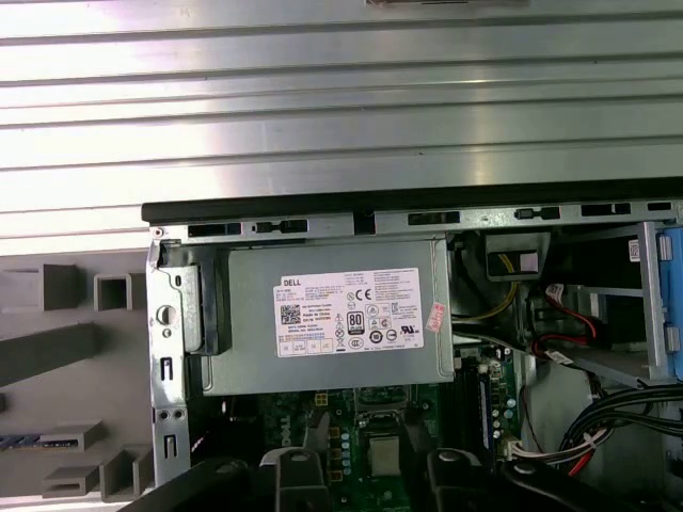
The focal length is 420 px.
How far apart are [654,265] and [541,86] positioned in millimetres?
238

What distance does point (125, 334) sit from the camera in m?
0.372

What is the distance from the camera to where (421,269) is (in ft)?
0.742

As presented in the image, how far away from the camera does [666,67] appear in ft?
1.292

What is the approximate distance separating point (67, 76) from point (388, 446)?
0.439 metres

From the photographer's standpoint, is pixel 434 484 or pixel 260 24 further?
pixel 260 24

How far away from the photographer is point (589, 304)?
309 mm

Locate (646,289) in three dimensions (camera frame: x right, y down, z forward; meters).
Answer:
(0.164, 0.015, 0.224)

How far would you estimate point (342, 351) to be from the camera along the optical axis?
22.4 centimetres

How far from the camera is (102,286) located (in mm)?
338

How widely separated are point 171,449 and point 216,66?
0.328 meters

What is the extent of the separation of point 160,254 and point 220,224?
0.033 meters

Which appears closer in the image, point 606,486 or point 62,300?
point 62,300

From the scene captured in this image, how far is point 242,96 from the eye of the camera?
0.386m

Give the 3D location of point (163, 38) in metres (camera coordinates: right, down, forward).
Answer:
(-0.163, -0.206, 0.387)

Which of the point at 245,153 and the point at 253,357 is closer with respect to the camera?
the point at 253,357

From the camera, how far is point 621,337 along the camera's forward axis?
0.297m

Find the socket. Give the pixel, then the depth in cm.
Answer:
[382, 449], 35.6 cm
